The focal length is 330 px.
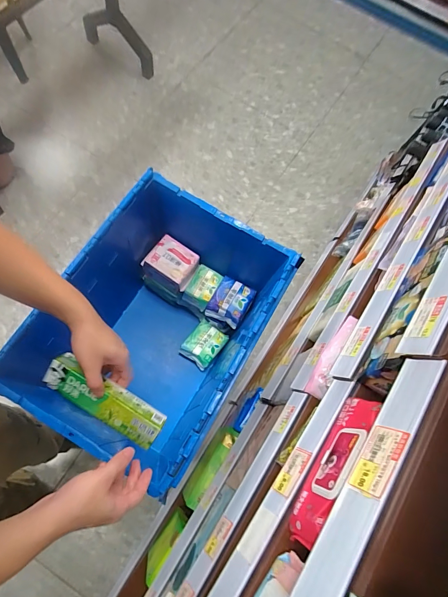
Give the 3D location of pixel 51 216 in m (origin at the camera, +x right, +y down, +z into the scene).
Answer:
(-0.934, -0.432, 1.759)

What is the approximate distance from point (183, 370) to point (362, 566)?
76.8 centimetres

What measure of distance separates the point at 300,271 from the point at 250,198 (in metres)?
0.525

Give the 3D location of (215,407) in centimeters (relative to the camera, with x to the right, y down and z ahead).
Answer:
(-1.9, 21.7, 62.2)

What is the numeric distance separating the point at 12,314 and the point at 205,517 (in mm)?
1306

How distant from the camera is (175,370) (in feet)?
3.262

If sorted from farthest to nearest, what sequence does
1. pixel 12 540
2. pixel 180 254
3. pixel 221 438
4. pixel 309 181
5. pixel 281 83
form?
pixel 281 83 > pixel 309 181 > pixel 221 438 > pixel 180 254 > pixel 12 540

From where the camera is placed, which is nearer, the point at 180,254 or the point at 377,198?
the point at 180,254

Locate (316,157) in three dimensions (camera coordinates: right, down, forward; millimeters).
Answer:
(559, -857, 2234)

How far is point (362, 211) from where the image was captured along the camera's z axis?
64.38 inches

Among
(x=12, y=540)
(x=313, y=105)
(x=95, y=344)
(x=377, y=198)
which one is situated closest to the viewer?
(x=12, y=540)

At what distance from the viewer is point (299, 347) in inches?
41.17

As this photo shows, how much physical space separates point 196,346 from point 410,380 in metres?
0.668

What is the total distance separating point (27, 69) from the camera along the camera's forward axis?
2.183 metres

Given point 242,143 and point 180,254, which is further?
point 242,143

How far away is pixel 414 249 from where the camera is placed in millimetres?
672

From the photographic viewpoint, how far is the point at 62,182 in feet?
6.439

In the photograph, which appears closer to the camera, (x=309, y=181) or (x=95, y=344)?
(x=95, y=344)

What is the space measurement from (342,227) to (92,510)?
5.495 ft

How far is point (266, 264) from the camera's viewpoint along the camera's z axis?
0.866 metres

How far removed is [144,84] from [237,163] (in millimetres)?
916

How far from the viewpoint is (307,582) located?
0.281 metres

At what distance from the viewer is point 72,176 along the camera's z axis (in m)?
1.960
